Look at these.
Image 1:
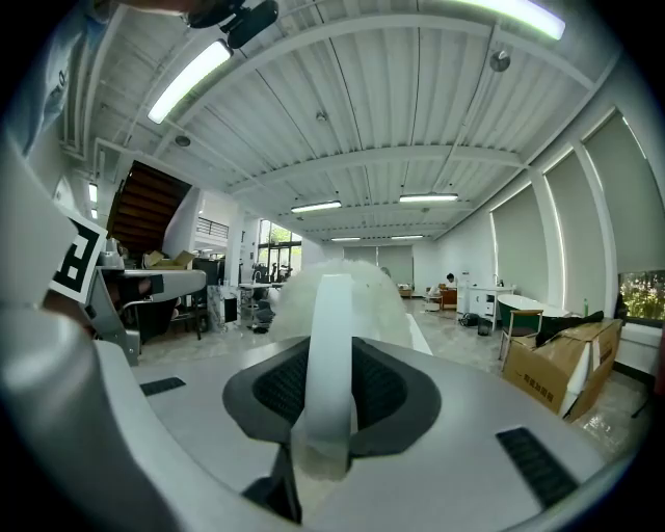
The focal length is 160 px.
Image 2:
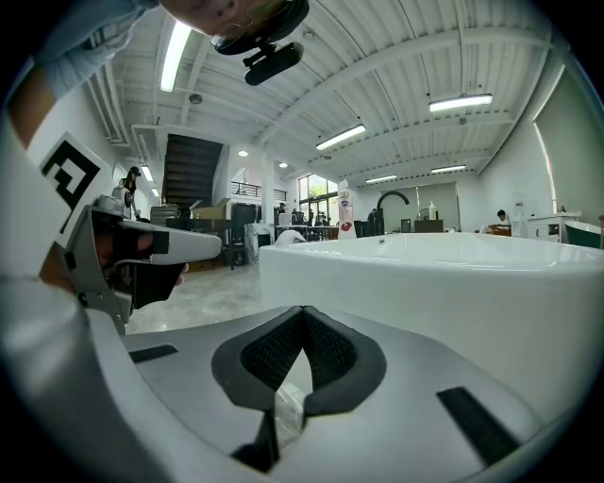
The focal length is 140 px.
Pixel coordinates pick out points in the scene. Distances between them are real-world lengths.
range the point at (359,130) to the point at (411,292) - 10.4 ft
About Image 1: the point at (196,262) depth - 8.1 ft
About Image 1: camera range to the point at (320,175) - 8.8 ft
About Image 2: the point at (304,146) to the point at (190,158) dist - 9.6 ft
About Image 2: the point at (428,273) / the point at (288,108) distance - 10.2 ft
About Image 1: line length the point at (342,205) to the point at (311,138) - 7.3 ft
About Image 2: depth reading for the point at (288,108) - 6.8 ft
